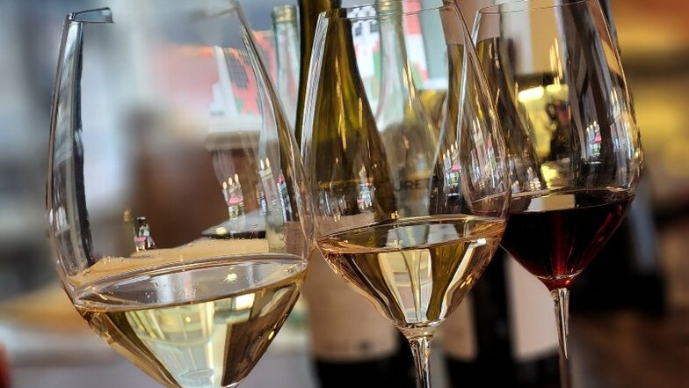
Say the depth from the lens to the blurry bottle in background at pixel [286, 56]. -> 34.4 in
